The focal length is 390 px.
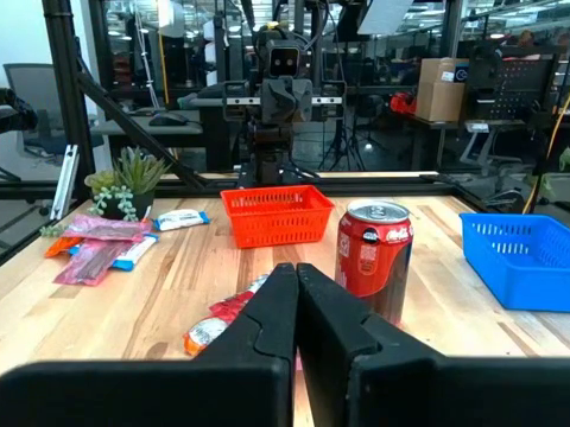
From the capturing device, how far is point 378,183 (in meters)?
0.83

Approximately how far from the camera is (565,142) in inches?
105.92

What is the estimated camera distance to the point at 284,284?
0.09 m

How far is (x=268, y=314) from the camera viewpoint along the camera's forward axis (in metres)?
0.07

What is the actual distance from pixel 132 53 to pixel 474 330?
3.76 meters

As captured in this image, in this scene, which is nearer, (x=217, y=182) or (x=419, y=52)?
(x=217, y=182)

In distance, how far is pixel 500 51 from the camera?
2204 millimetres

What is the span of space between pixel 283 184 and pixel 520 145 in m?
2.46

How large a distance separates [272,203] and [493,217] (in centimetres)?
31.4

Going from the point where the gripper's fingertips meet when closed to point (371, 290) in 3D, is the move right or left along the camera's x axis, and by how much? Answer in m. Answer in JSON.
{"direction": "right", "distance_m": 0.070}

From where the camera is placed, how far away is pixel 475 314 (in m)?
0.41

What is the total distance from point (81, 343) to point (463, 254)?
482 millimetres

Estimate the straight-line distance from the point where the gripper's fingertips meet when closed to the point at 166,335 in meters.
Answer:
0.30

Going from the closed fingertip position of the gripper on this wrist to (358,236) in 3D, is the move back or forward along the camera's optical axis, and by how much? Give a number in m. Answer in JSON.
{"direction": "forward", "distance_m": 0.220}

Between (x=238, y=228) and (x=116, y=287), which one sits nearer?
(x=116, y=287)

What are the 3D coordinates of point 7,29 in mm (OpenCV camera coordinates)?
(-2205, -1467, 2905)

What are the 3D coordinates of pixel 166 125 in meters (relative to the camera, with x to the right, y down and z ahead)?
(-0.377, -0.281, 1.203)

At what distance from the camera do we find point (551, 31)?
287.2 cm

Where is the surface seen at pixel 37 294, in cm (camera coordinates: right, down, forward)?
(-28.5, 9.4, 42.5)

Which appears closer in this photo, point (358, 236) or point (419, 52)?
point (358, 236)

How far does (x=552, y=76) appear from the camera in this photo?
88.16 inches

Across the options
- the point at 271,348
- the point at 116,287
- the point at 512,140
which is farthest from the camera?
the point at 512,140

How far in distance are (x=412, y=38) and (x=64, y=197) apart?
134.20 inches

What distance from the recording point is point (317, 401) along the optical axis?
8.2cm

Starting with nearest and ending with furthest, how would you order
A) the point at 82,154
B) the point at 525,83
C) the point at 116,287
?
the point at 116,287
the point at 82,154
the point at 525,83

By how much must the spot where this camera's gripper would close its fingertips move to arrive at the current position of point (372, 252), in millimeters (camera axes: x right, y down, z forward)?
(68, 14, 216)

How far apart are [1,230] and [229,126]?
7.893 ft
